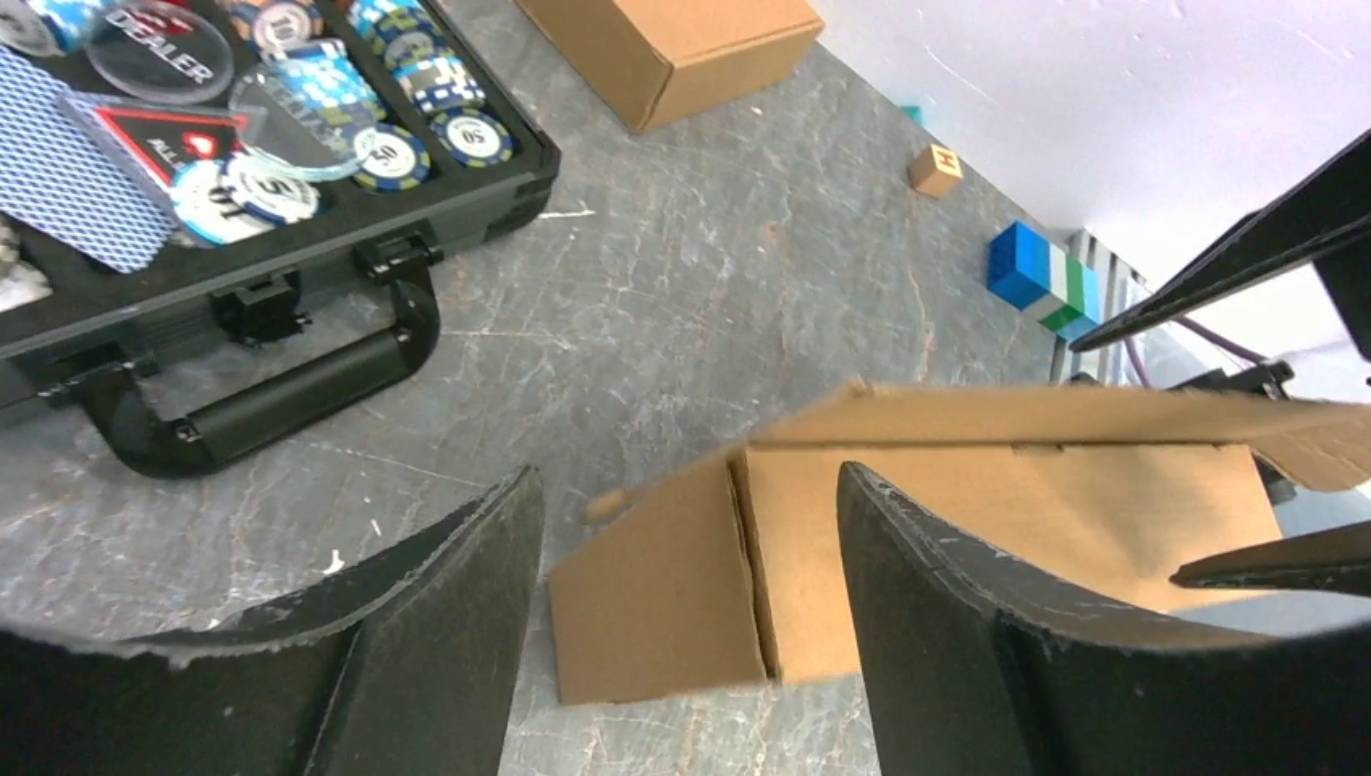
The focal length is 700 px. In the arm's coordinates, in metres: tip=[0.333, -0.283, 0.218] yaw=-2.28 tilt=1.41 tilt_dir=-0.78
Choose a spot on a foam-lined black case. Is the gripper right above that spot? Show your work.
Foam-lined black case: at (92, 338)
Where the gripper would land: (516, 638)
Offset right in the image: about -0.169 m
Offset up in the image: about 0.080 m
Image right, in the arm's axes = (cos(yaw), sin(yaw)) = (cos(-2.28), sin(-2.28)) = (-0.651, -0.759)
Image up, in the arm's axes = (-sin(yaw), cos(yaw)) = (0.759, -0.651)
Move = offset right * image right + offset up * image up = -0.169 * (-0.651, -0.759) + 0.080 * (0.759, -0.651) = (0.171, 0.076) m
Goal = tip + move = (0.333, -0.283) + (0.171, 0.076) = (0.504, -0.207) m
Length of the move = sqrt(0.171^2 + 0.076^2) = 0.187 m
Lined up (within 0.02 m)? 0.187 >= 0.02, so no
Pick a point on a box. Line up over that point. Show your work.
Box: at (1096, 477)
Where the gripper would land: (516, 638)
Offset right in the image: about 0.166 m
Offset up in the image: about 0.033 m
Image right, in the arm's axes = (cos(yaw), sin(yaw)) = (cos(-2.28), sin(-2.28)) = (-0.651, -0.759)
Image up, in the arm's axes = (-sin(yaw), cos(yaw)) = (0.759, -0.651)
Move = offset right * image right + offset up * image up = 0.166 * (-0.651, -0.759) + 0.033 * (0.759, -0.651) = (-0.083, -0.147) m
Goal = tip + move = (0.333, -0.283) + (-0.083, -0.147) = (0.250, -0.430) m
Length of the move = sqrt((-0.083)^2 + (-0.147)^2) = 0.169 m
Lined up before the move (within 0.02 m)? 0.169 >= 0.02, so no
